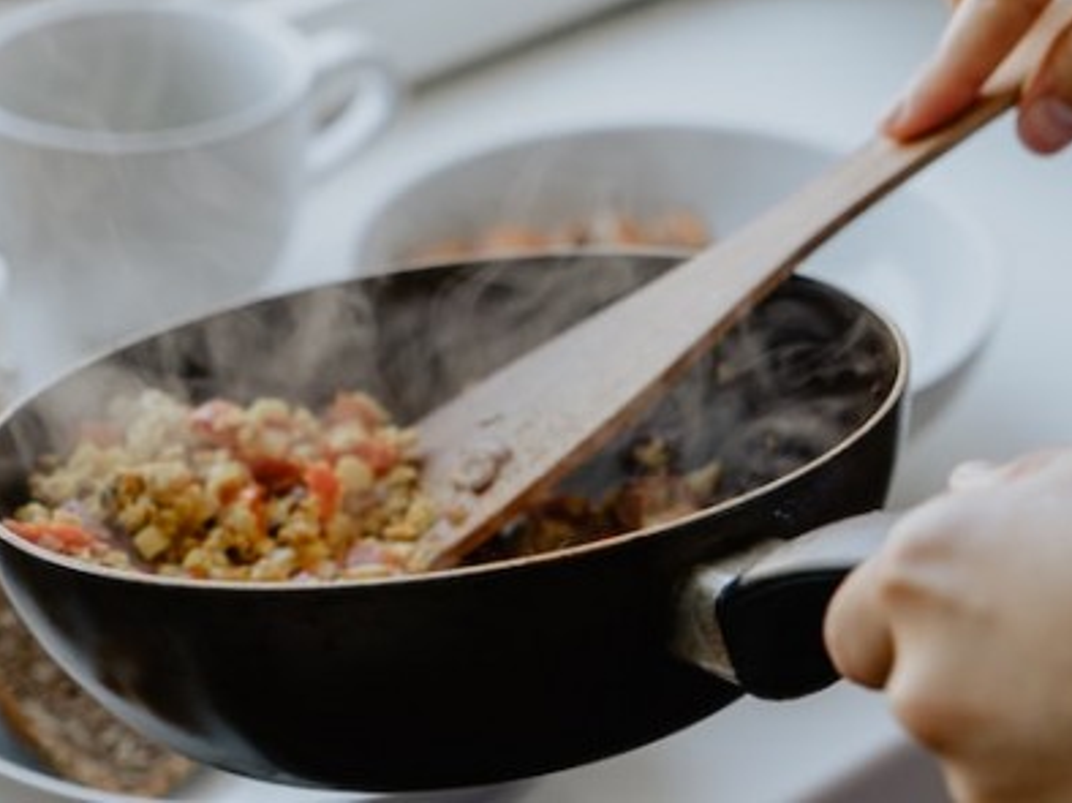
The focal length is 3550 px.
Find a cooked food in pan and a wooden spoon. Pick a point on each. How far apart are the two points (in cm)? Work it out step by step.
Cooked food in pan: pixel (295, 494), depth ≈ 84.6 cm
Wooden spoon: pixel (670, 325), depth ≈ 84.4 cm
Difference across the image ≈ 9.8 cm
Depth difference = 84.6 − 84.4 = 0.2 cm
Straight-line distance = √(difference across the image² + depth difference²) = √(9.8² + 0.2²) = 9.8 cm
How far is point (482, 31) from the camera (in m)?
1.17
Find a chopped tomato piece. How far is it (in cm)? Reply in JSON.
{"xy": [58, 534], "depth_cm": 80.2}
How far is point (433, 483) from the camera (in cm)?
85.3
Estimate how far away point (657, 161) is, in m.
1.06
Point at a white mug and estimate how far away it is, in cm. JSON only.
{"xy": [156, 151], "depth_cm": 94.7}
